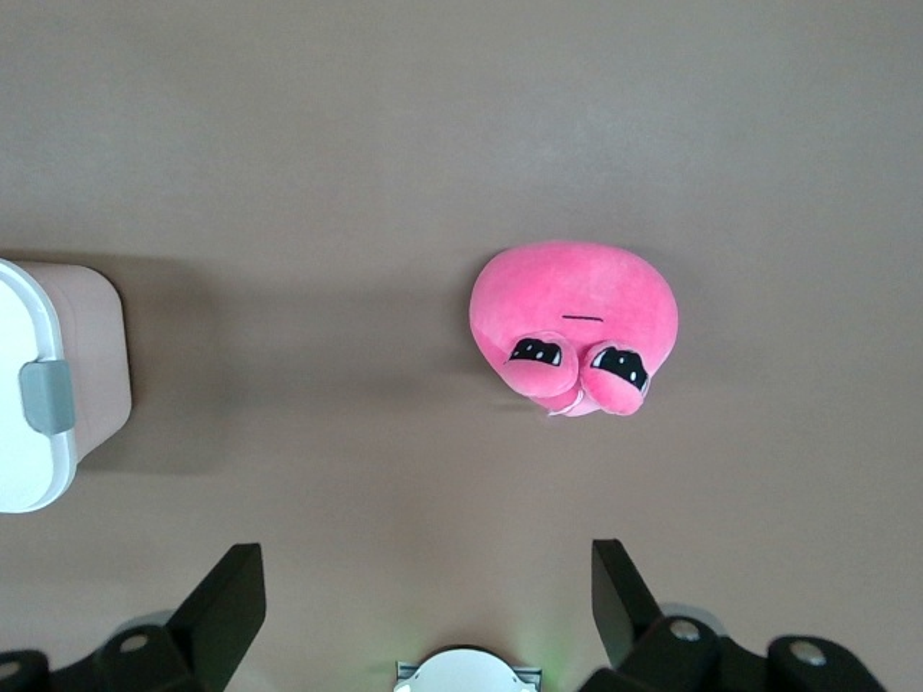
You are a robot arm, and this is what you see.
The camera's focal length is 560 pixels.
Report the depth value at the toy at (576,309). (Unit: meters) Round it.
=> 0.47
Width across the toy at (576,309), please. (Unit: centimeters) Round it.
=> 19
